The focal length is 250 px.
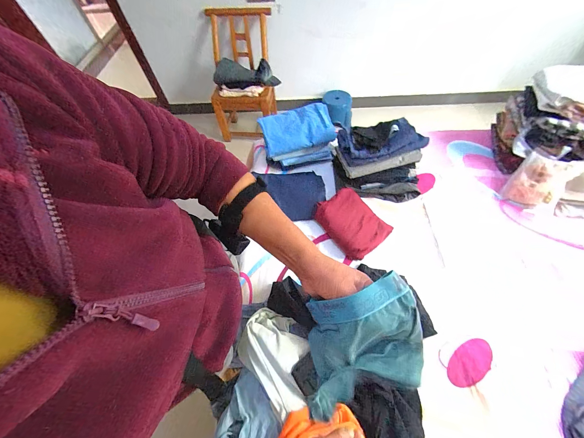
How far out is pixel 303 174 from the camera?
102.3cm

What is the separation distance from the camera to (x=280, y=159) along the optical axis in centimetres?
100.5

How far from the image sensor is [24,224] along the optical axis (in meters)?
0.134

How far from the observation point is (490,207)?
2.981ft

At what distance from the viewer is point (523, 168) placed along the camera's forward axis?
890 mm

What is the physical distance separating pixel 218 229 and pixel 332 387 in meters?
0.283

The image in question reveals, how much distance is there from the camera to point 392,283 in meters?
0.326

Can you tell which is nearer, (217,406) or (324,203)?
(217,406)

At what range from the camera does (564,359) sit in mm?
644

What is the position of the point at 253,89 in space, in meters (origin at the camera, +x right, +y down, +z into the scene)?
(-0.234, -0.786, 1.537)

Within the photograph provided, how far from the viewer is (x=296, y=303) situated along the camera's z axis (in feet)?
2.438

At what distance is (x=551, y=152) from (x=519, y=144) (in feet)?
0.347

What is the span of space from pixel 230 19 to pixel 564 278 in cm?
182.6

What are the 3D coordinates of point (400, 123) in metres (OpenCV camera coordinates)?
(0.361, -0.318, 0.847)

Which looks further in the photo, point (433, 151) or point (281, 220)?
point (433, 151)

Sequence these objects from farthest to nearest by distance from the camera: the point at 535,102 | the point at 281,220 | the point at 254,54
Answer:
the point at 254,54 > the point at 535,102 > the point at 281,220

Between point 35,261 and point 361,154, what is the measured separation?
84.5cm

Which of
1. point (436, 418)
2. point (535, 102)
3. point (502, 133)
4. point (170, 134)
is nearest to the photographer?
point (170, 134)

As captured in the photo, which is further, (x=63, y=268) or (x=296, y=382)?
(x=296, y=382)

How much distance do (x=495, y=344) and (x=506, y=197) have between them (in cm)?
51.9

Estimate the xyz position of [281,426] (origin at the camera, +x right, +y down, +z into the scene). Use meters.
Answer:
(-0.023, 0.476, 0.581)

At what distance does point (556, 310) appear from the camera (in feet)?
2.313

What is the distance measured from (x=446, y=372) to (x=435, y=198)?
0.554 m
